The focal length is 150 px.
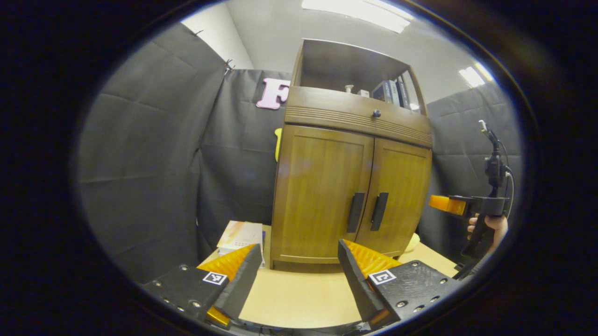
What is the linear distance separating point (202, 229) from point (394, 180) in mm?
1221

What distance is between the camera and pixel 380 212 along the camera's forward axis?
42.2 cm

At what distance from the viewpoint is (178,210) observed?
0.640 m

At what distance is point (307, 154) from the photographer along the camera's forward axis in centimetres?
44.0

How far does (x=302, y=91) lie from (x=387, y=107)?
316 millimetres

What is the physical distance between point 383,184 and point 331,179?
18.9 cm

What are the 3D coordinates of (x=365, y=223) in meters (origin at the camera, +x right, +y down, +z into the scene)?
(0.234, 0.213, 0.455)

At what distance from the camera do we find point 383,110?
16.85 inches

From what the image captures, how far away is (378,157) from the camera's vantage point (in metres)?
0.441

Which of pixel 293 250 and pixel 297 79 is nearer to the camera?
pixel 293 250

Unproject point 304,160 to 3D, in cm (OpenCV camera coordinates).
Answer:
(1.8, -3.4, 44.1)

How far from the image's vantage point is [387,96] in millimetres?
558

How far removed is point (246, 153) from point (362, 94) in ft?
2.713

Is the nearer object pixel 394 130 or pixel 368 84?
pixel 394 130

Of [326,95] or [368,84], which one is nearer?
[326,95]

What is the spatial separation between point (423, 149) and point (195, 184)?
1237mm

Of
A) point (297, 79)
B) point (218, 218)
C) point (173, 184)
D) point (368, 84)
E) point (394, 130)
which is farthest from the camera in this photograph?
point (218, 218)

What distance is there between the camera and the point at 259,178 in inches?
37.90

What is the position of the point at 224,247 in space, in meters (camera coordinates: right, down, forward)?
(-0.288, 0.338, 0.454)

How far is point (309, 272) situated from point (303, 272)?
2.2 centimetres

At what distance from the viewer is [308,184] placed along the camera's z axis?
446 millimetres

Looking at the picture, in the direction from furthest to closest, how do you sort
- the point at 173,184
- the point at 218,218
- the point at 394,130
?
the point at 218,218, the point at 173,184, the point at 394,130

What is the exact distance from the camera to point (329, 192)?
0.448 m
